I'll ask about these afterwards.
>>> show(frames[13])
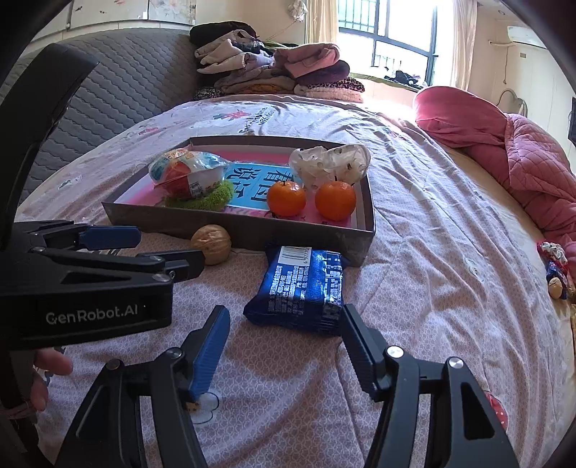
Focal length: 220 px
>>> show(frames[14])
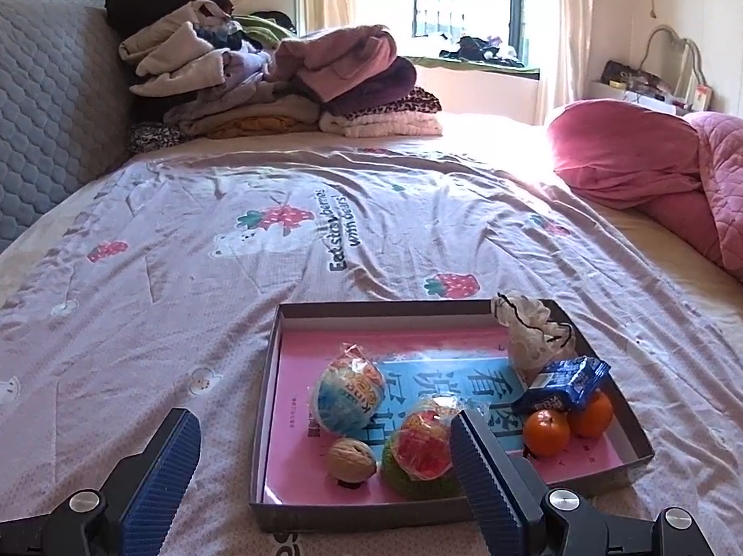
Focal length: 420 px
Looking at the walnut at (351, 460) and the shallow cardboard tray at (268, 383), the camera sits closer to the walnut.
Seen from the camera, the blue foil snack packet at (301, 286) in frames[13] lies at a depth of 13 centimeters.
